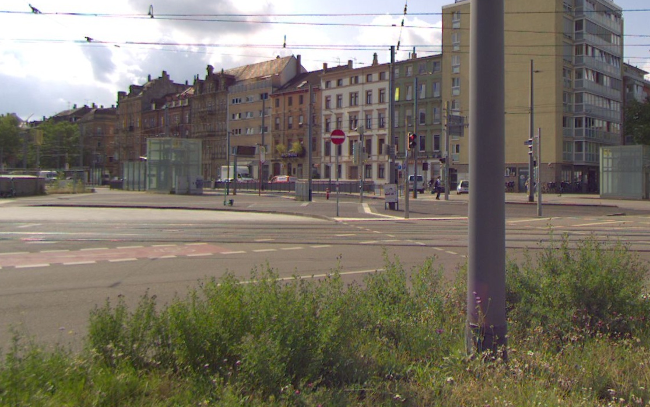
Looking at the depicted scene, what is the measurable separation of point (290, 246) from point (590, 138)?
2425 inches

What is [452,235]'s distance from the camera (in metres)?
13.9

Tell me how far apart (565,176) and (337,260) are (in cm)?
5970

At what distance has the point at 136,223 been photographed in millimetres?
17239

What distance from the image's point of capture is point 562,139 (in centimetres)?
6452

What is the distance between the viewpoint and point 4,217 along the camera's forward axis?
19.6 metres

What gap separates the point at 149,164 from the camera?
47853mm

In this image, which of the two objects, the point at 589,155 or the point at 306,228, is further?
the point at 589,155

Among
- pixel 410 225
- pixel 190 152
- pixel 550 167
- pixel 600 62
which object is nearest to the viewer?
pixel 410 225

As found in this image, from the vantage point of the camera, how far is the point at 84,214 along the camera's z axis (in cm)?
2069

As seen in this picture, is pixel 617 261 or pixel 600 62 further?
pixel 600 62

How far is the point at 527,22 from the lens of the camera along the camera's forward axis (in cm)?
434

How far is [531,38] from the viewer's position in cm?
432

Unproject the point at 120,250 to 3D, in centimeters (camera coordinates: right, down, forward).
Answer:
(-386, 84, 1149)

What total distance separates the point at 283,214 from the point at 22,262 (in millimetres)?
11504

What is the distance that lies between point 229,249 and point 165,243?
1.56 metres

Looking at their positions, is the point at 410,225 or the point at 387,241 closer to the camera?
the point at 387,241

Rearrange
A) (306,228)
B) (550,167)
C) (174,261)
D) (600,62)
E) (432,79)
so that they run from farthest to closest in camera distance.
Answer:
1. (432,79)
2. (600,62)
3. (550,167)
4. (306,228)
5. (174,261)

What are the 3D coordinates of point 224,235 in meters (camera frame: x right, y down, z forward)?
(-2.41, 0.71, 14.34)

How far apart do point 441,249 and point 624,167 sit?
131 ft

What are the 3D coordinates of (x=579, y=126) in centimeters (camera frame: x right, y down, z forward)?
(2938, -846, 6339)

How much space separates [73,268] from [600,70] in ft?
229

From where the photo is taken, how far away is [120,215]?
20.5 meters
